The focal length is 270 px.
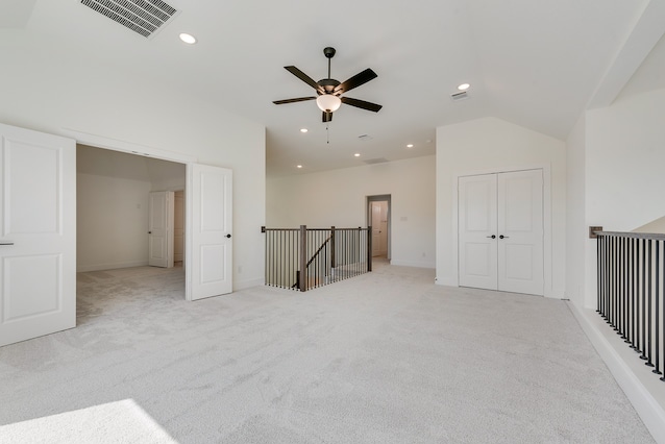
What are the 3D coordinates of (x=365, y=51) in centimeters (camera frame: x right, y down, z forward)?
(36, -185, 297)

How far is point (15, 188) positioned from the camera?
263cm

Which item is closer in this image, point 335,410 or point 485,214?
point 335,410

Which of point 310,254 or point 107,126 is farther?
point 310,254

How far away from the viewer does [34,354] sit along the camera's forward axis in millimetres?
2365

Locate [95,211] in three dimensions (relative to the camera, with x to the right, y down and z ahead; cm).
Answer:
(-583, -27, 671)

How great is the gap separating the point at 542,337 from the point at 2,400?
434cm

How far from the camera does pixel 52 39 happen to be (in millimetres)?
2907

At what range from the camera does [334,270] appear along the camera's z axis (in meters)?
6.22

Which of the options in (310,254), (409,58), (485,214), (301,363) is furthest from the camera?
(310,254)

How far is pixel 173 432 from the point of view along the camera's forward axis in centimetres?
148

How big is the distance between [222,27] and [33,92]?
2.08m

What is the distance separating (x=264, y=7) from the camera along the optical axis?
2424 millimetres

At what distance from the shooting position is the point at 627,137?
2.90 meters

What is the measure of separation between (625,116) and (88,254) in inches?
389

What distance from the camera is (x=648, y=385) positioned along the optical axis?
64.6 inches

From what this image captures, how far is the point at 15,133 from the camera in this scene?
2.61 meters

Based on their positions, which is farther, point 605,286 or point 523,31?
point 605,286

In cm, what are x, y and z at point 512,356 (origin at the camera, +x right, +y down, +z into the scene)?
(155, 116, 235)

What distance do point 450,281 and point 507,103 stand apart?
3084mm

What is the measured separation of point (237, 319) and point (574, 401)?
10.1 ft

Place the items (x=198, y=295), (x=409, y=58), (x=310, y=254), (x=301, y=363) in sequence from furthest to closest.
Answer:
(x=310, y=254), (x=198, y=295), (x=409, y=58), (x=301, y=363)

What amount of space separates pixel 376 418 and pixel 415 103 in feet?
13.5
